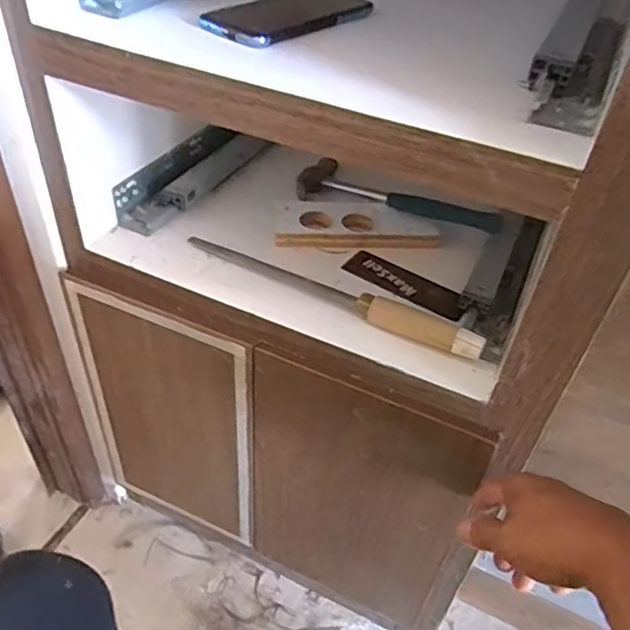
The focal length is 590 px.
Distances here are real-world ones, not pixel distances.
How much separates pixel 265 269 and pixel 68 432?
1.350 ft

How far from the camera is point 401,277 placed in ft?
1.998

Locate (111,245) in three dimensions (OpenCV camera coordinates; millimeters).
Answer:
(-210, -72, 612)

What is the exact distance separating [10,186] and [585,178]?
0.506m

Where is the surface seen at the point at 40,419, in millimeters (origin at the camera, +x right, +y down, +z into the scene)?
(-374, 142, 805)

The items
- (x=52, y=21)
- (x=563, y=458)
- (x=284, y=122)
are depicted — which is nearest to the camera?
(x=284, y=122)

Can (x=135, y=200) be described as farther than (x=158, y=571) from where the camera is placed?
No

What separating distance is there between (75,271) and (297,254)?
234 millimetres

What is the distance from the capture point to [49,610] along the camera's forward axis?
377 mm

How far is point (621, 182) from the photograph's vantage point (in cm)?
34.4

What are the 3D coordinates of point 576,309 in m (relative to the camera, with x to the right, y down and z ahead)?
(0.177, -0.004, 0.401)

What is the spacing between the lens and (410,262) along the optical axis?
2.032ft

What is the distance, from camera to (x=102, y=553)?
2.905 feet

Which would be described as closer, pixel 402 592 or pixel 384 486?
pixel 384 486

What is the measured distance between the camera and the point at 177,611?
0.839 metres

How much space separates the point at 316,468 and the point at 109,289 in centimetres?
28.8

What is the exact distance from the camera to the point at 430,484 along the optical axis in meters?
0.558

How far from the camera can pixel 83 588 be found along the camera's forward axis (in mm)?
407

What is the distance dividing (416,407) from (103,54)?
38.5 centimetres

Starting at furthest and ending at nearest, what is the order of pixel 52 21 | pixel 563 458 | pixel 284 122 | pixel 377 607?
1. pixel 377 607
2. pixel 563 458
3. pixel 52 21
4. pixel 284 122

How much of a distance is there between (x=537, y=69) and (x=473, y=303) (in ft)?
0.704

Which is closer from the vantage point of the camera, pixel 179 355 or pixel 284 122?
pixel 284 122

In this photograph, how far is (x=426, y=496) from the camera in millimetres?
573
